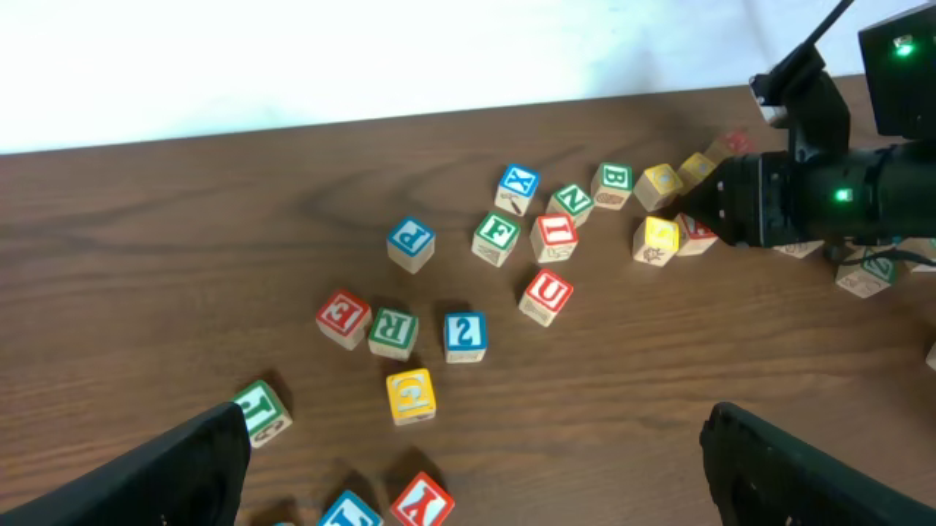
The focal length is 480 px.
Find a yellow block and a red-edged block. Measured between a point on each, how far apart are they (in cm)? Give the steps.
Yellow block: at (411, 393), depth ≈ 32.9 cm
Red-edged block: at (342, 319), depth ≈ 35.0 cm
Offset across the image ≈ 7.2 cm
Depth offset = 35.0 − 32.9 = 2.1 cm
Straight-line distance = √(offset across the image² + depth offset²) = √(7.2² + 2.1²) = 7.5 cm
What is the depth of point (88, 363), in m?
0.35
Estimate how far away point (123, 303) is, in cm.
37.0
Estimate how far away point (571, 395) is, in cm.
37.1
